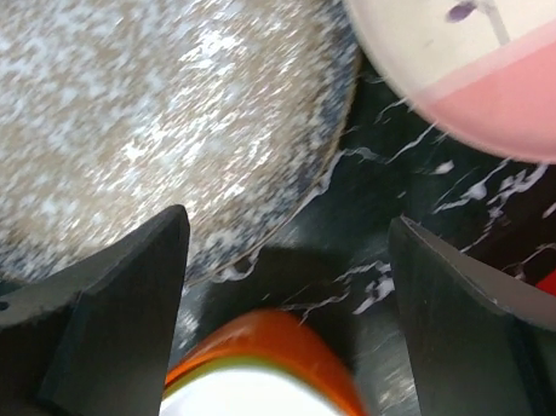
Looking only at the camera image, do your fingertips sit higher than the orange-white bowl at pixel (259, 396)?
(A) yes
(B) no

(A)

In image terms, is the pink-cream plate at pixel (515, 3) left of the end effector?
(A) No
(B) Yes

(A)

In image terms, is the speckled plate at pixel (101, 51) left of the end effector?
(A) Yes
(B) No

(A)

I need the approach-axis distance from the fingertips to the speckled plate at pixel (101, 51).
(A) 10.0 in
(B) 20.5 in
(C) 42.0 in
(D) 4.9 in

(D)

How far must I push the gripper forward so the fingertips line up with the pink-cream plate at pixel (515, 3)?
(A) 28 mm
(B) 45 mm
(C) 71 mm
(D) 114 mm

(D)

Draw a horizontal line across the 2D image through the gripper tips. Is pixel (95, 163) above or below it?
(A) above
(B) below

(A)

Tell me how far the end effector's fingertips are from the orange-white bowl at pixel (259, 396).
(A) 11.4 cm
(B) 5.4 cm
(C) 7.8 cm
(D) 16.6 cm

(C)

